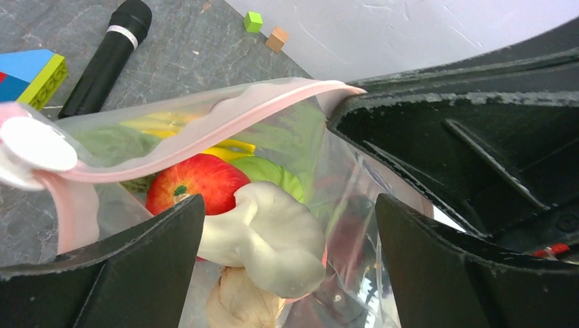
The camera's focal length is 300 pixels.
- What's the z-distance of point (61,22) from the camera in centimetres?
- 37.7 centimeters
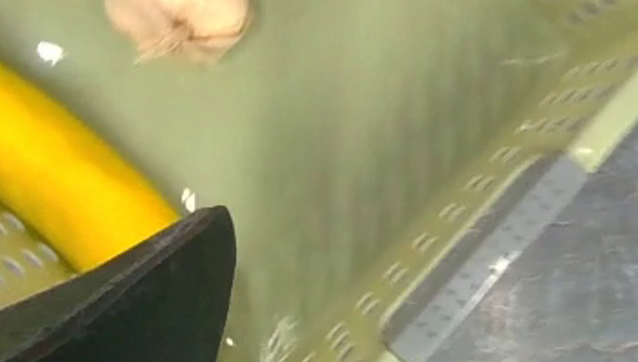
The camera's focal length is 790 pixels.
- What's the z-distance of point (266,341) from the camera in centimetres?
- 31.1 centimeters
